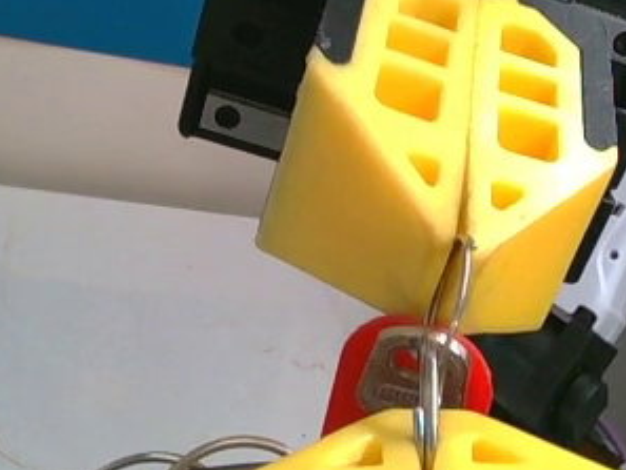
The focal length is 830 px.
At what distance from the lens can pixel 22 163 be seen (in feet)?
2.57

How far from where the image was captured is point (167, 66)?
2.414 ft

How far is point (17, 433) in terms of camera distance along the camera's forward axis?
54.2 centimetres

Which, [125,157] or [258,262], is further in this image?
[125,157]

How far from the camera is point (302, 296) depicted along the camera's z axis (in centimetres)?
69.9

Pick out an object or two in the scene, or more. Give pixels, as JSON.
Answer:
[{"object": "red-headed key", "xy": [412, 380]}]

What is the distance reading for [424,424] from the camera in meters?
0.09

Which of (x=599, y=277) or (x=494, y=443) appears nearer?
(x=494, y=443)

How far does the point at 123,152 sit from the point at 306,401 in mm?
312

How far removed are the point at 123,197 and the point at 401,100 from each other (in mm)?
706

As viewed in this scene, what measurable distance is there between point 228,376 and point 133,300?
106mm

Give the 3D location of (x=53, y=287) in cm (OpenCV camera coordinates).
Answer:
(-19.3, 3.8, 66.0)

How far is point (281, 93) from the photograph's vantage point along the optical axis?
18.0 centimetres

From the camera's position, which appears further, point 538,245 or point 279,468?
point 538,245

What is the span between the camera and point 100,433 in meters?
0.55

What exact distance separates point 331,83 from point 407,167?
0.057ft

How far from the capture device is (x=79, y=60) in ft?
2.40

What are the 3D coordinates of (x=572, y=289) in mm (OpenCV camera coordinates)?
(146, 31, 460)
